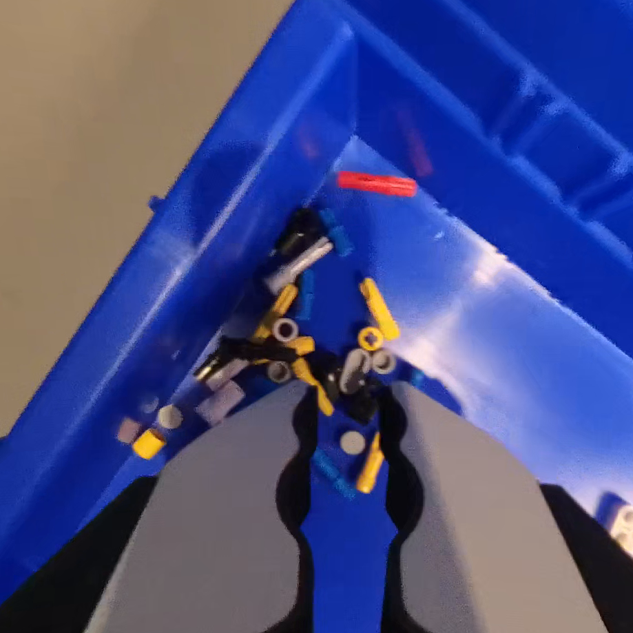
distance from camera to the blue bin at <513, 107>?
12.0 cm

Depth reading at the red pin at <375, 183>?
18.3 cm

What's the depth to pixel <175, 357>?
16.8 cm

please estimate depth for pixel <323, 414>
18.7 cm

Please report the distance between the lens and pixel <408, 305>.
18.6 cm

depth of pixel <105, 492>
18.9 cm

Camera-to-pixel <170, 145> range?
19.4 cm

